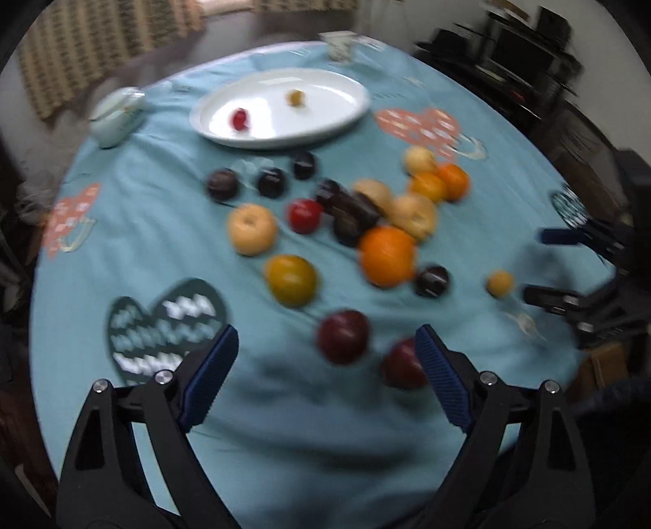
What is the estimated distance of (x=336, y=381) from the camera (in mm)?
163

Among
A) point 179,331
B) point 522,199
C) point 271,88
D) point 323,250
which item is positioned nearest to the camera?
point 179,331

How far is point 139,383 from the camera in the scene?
148 mm

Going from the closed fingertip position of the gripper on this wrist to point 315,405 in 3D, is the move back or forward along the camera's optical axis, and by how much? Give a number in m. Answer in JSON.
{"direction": "forward", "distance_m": 0.023}

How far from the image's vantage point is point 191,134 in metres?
0.304

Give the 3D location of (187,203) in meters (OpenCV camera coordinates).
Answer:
(-0.153, -0.060, 0.242)

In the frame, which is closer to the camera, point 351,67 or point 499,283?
point 499,283

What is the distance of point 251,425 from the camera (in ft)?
0.471

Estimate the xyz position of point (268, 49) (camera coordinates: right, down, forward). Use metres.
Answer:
(-0.161, -0.586, 0.508)

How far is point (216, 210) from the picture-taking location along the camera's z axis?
23.8 cm

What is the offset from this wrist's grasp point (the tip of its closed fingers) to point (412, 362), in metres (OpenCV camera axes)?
(0.056, 0.032, 0.013)

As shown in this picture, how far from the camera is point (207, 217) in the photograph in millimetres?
233

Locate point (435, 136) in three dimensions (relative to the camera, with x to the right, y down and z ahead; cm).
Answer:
(16.3, -17.8, 31.2)

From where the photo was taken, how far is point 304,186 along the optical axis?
25.4 centimetres

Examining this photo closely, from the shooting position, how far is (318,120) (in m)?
0.309

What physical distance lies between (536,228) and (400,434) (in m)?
0.291

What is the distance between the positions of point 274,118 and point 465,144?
0.949 ft

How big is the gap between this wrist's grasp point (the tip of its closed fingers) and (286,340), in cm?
6.1

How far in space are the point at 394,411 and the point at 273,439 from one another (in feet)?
0.291

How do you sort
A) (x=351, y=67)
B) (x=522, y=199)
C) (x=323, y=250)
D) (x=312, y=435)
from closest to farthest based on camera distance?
1. (x=312, y=435)
2. (x=323, y=250)
3. (x=522, y=199)
4. (x=351, y=67)

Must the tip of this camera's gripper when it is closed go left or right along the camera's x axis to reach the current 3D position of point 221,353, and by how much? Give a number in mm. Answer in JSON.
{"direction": "left", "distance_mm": 43}

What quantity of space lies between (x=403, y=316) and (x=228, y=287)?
0.473ft

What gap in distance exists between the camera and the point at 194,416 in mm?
61

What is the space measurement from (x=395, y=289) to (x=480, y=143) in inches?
11.94

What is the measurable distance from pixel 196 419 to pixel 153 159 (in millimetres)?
361

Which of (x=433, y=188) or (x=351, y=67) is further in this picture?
(x=351, y=67)

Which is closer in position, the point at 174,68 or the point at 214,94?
the point at 214,94
